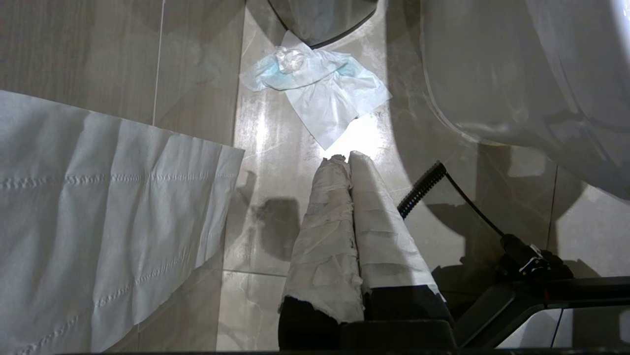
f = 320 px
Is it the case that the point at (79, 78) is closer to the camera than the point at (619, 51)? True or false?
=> False.
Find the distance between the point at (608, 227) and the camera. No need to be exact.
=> Approx. 57 centimeters.
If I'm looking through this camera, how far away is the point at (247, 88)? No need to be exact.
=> Approx. 59 centimeters.
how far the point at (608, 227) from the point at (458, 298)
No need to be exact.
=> Approx. 30 centimeters.
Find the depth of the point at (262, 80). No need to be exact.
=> Approx. 58 centimeters.
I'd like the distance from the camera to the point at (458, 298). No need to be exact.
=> Approx. 59 centimeters.
